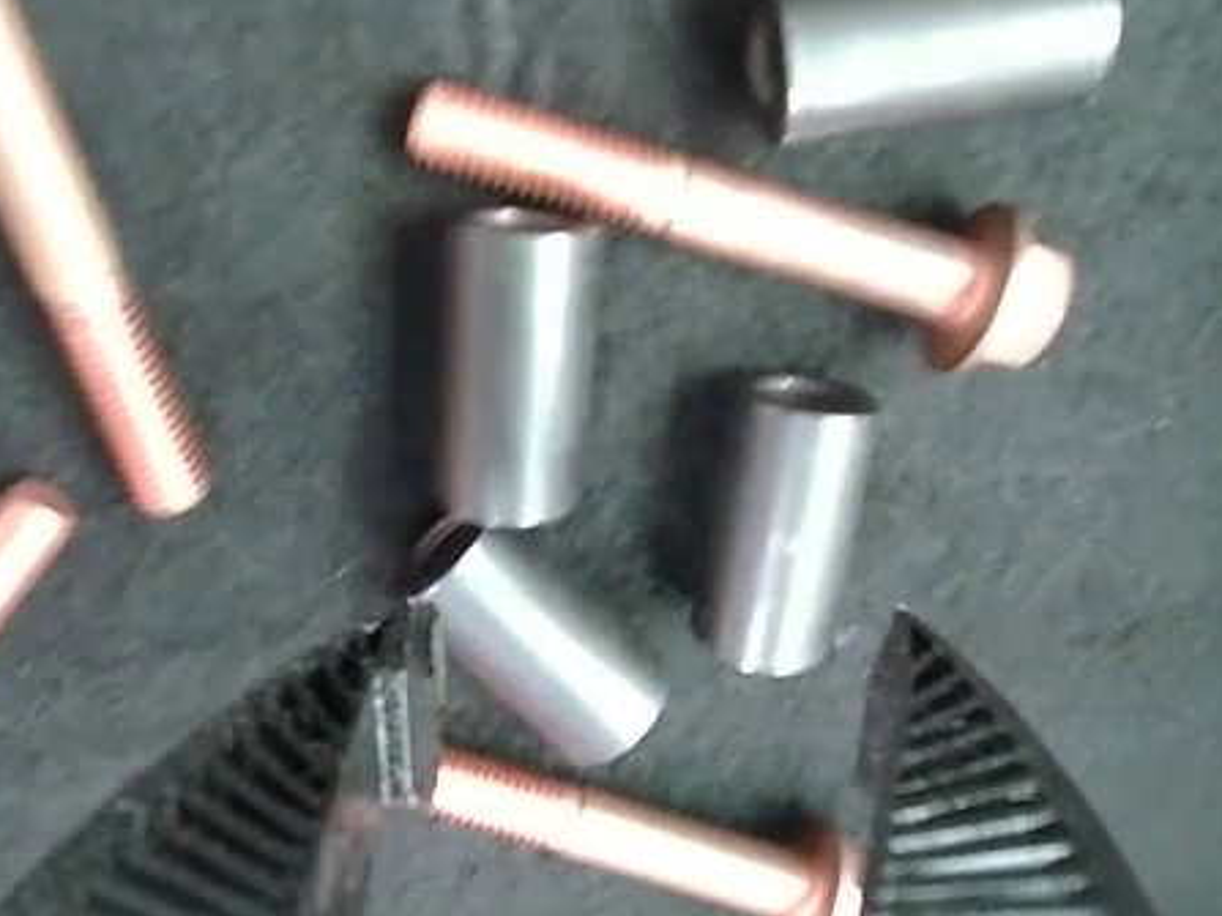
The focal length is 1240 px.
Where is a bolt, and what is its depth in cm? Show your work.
Position in the image: (990, 293)
Opposite edges: (435, 168), (1063, 306)
Size in pixels = sqrt((1063 - 435)^2 + (306 - 168)^2) = 643 px
Actual size: about 8.6 cm
Distance = focal length * actual size / size in pixels = 1240 * 8.6 / 643 = 16.6 cm
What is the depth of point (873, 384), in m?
0.184
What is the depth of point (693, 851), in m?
0.200
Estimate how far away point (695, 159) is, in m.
0.168
